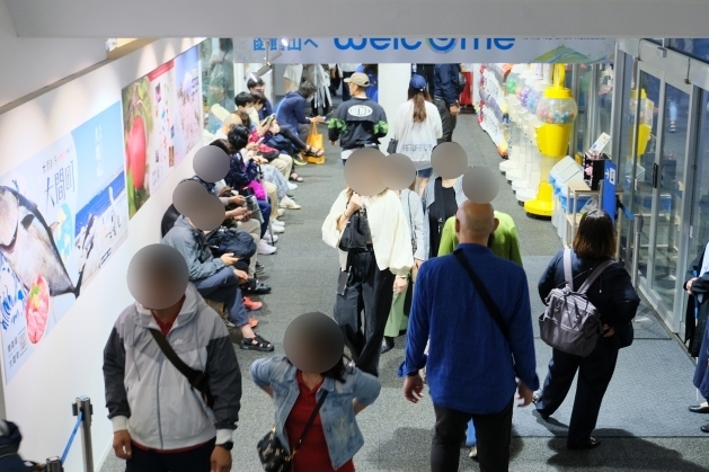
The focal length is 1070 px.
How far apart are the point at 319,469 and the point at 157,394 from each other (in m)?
0.70

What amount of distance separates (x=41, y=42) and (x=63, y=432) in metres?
1.91

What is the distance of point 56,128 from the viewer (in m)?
5.30

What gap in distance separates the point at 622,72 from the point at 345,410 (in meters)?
6.47

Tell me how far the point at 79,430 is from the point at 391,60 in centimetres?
298

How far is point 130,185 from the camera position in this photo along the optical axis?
7.02m

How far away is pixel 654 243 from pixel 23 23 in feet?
17.8

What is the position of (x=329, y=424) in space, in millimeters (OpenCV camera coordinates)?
(-95, 723, 4078)

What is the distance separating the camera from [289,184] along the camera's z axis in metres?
12.9

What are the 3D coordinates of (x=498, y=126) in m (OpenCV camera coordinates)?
(2.09, -1.58, 15.42)

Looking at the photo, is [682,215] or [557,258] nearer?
[557,258]

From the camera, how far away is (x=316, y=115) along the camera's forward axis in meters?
15.9

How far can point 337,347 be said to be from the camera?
400 cm

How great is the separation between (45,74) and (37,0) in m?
0.65

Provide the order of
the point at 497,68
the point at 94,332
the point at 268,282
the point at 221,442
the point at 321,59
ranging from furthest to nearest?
the point at 497,68
the point at 268,282
the point at 321,59
the point at 94,332
the point at 221,442

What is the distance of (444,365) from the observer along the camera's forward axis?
4.66 m

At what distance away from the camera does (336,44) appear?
24.1 feet

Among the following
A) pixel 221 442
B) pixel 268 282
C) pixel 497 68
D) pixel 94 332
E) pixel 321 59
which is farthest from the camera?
pixel 497 68

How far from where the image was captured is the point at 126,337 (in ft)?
13.8

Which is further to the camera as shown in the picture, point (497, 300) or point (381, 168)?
point (381, 168)

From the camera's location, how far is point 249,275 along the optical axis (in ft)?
28.7

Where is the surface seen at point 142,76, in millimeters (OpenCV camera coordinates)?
(-1464, -1105, 7449)

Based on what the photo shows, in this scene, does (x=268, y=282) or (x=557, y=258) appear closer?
(x=557, y=258)
